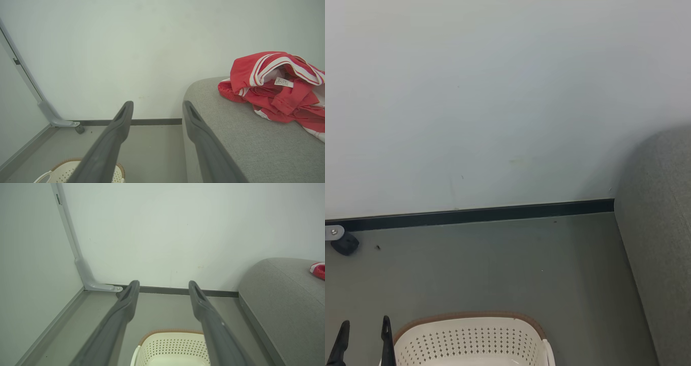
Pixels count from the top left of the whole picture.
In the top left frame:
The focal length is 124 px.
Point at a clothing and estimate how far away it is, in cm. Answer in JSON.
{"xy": [276, 89], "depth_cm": 25.9}
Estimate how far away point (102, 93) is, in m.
0.716
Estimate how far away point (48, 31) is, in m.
0.557
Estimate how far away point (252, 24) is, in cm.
47.2
